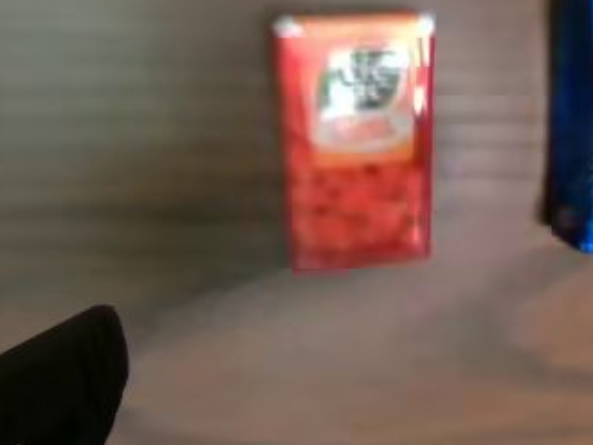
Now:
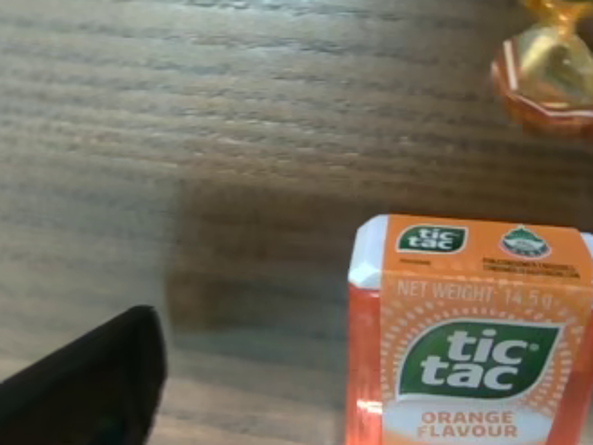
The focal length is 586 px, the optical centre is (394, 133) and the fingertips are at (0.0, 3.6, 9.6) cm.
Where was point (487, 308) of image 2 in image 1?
[360, 40]
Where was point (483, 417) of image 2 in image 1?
[374, 122]
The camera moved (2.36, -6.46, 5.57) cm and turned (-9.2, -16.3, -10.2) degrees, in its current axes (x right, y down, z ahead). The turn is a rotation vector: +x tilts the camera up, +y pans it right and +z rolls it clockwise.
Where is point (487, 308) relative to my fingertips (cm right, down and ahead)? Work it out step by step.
Same point in image 1: (360, 40)
Lens distortion: small
With the camera's turn undone = (360, 40) rotated by (9.2, 16.3, 10.2) degrees = (558, -54)
Parallax in y = -54 − 308 = -362 px
Pixels from centre = -54 − 133 = -187 px
Depth = (focal length × move down − pixels from centre × move ahead) / parallax = (586 × (-6.46) − (-187) × 5.57) / (-362) = (-3785.56 − (-1041.59)) / (-362) = -2743.97 / (-362) = 7.6 cm
Right of the camera = (x − centre x) × depth / focal length = (487 − 394) × 7.6 / 586 = 1.2 cm
Down from the camera = (y − centre y) × depth / focal length = (308 − 133) × 7.6 / 586 = 2.3 cm
Offset = (right, down, depth) − fingertips = (1.2, 2.3, 7.6) − (0.0, 3.6, 9.6) = (1.2, -1.3, -2.0) cm
Between the fingers? no
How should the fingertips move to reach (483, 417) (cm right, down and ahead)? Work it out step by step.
Same point in image 1: (374, 122)
Lens distortion: small
With the camera's turn undone = (374, 122) rotated by (9.2, 16.3, 10.2) degrees = (556, 37)
Parallax in y = 37 − 417 = -380 px
Pixels from centre = 37 − 133 = -96 px
Depth = (focal length × move down − pixels from centre × move ahead) / parallax = (586 × (-6.46) − (-96) × 5.57) / (-380) = (-3785.56 − (-534.72)) / (-380) = -3250.84 / (-380) = 8.6 cm
Right of the camera = (x − centre x) × depth / focal length = (483 − 394) × 8.6 / 586 = 1.3 cm
Down from the camera = (y − centre y) × depth / focal length = (417 − 133) × 8.6 / 586 = 4.2 cm
Offset = (right, down, depth) − fingertips = (1.3, 4.2, 8.6) − (0.0, 3.6, 9.6) = (1.3, 0.6, -1.0) cm
Between the fingers? yes
